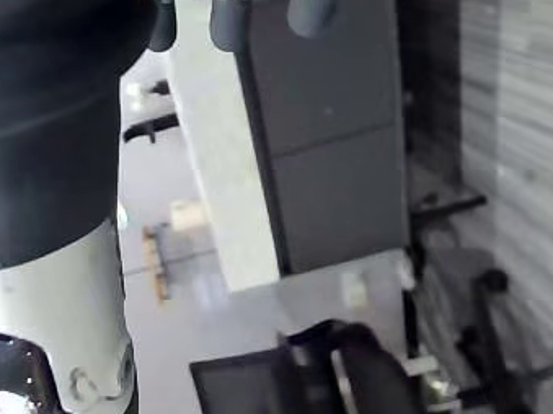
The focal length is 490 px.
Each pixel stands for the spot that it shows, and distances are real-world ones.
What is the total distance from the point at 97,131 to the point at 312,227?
4.233 feet

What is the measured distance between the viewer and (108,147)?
6.0cm

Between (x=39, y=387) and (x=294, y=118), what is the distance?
1160mm

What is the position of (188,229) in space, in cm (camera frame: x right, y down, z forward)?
(-28.7, 7.2, 158.9)

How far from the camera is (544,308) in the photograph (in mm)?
1363

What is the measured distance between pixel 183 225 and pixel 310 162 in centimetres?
52.8

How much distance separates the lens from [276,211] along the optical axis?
1292 mm

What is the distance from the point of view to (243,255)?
1.321 meters

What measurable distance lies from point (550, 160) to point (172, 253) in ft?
3.434

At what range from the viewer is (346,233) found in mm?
1382

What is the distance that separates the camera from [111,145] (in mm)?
61

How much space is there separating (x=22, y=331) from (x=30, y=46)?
0.124ft

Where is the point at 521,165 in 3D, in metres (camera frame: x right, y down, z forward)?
(0.556, -0.103, 1.273)

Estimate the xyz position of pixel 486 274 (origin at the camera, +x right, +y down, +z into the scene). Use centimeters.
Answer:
(56.6, 18.0, 152.5)

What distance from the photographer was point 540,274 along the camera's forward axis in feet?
4.378

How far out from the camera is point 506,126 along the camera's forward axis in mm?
1278

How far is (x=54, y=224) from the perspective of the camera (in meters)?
0.057

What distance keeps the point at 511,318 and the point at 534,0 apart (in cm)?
83.8
